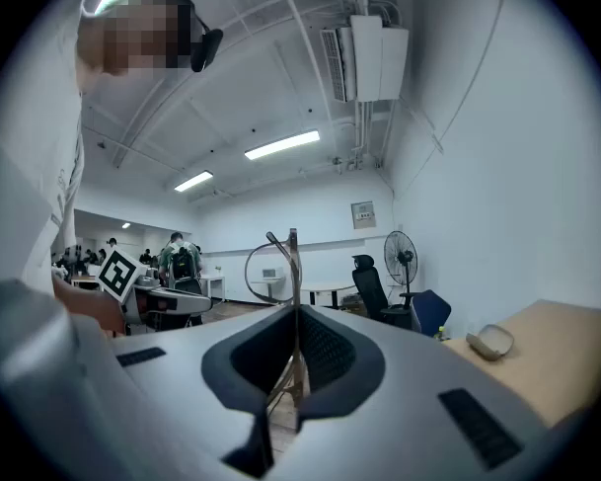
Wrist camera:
Straight-line distance, the point at <249, 237> to the point at <423, 226>? Measure in meters. Return JSON.

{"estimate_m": 3.62}

Straight-line distance, the point at <305, 260> to the point at <193, 147>? Measure in meters. Return JSON.

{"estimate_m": 3.47}

Straight-line distance, the point at <437, 249> to the point at <339, 137>? Measure in meters. Return JSON.

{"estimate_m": 2.42}

